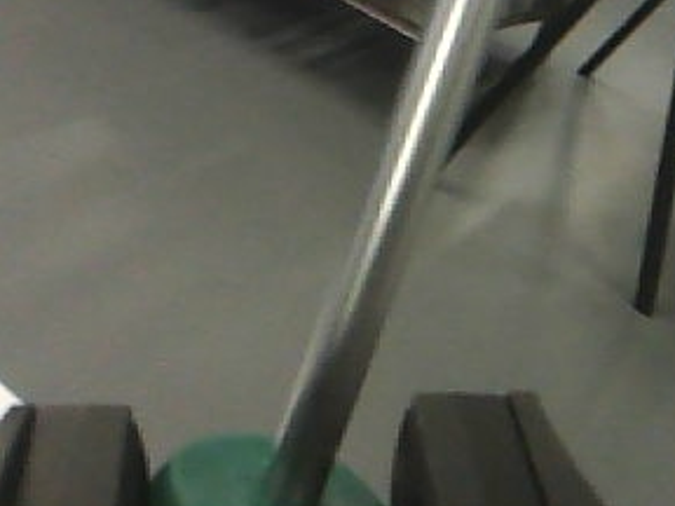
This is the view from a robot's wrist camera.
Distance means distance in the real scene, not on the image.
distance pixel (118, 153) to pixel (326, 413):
229 cm.
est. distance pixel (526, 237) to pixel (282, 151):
57 cm.
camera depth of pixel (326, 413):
11 cm.
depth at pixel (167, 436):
176 cm.
